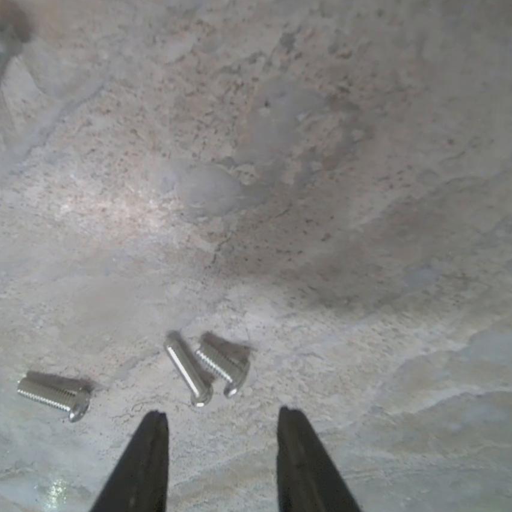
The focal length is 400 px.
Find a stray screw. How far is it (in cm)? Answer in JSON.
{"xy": [69, 400], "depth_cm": 13.5}
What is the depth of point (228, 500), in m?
0.16
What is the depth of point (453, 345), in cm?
11.5
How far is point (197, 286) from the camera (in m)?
0.12
